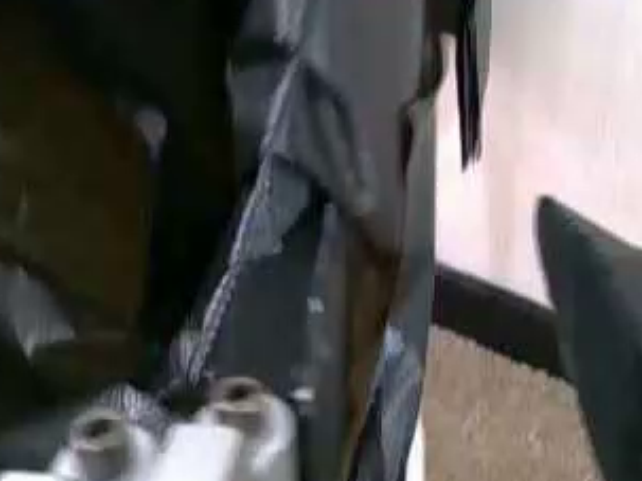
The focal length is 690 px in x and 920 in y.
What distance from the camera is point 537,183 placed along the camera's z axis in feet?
1.661

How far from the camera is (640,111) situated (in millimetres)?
443

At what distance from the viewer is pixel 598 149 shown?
47.0 cm

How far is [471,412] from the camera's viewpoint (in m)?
0.570

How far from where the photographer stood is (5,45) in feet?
0.861

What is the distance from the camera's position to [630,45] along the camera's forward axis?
1.400 feet

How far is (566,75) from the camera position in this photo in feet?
1.497

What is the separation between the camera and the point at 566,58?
1.480 feet

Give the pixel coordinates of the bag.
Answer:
(39, 157)
